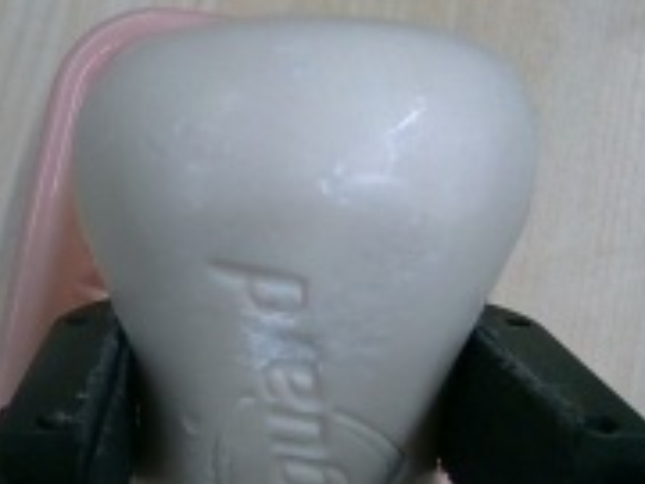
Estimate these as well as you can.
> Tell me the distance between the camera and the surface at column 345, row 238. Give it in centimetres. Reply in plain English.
Looks like 7.7 cm.
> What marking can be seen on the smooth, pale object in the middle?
It has raised or pressed lettering running along it, with a curved line beside it.
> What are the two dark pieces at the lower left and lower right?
The gripper's jaws
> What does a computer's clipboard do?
It temporarily holds copied or cut data so that it can be pasted somewhere else.
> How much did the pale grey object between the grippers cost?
The photo doesn't show what it cost, so I can't tell.
